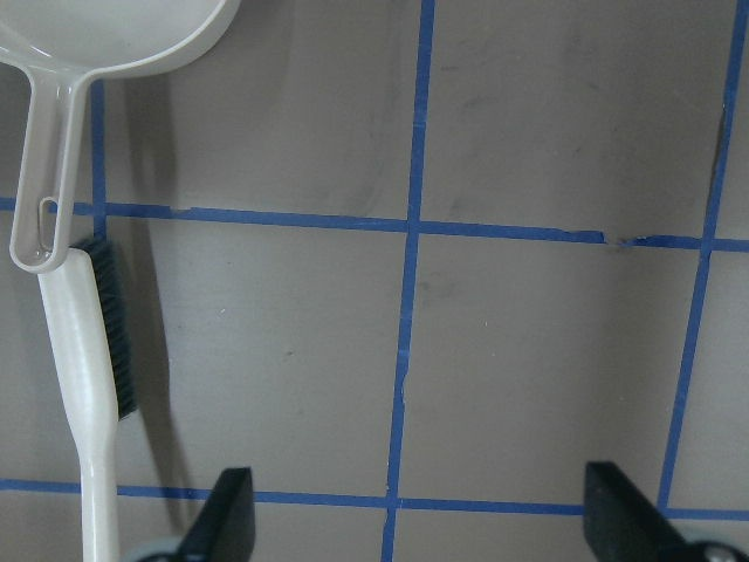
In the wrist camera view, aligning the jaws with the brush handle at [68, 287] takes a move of 227 mm left and 34 mm up.
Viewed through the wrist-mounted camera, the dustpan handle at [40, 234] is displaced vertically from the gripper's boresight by 71 mm up.
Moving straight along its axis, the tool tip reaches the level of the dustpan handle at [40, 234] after 196 mm.
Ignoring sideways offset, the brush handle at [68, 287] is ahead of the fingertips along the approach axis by 220 mm.
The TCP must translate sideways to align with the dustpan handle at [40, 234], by 230 mm left.
